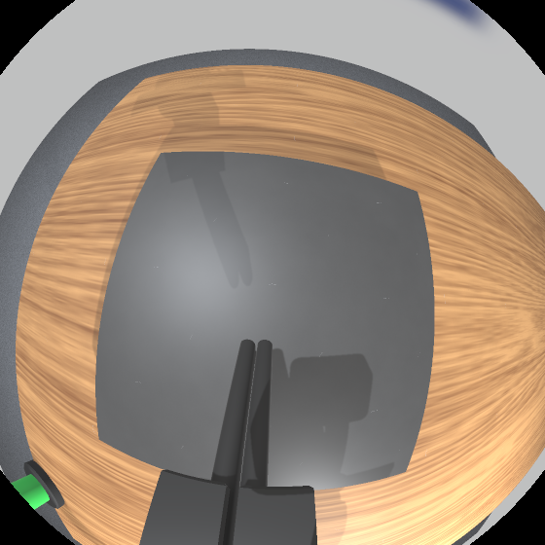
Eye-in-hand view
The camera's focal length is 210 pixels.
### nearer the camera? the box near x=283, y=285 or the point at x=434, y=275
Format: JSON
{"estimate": "box near x=283, y=285"}

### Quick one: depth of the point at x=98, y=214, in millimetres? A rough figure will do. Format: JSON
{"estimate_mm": 169}

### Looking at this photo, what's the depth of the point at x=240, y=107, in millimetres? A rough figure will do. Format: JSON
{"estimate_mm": 223}

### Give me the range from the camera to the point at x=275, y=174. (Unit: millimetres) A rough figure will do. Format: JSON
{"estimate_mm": 143}

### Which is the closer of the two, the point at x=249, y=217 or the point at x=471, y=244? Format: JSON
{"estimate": "point at x=249, y=217"}

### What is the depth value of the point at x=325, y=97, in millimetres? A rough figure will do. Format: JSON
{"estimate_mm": 246}

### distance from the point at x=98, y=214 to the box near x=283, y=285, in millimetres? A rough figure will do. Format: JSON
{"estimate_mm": 217}

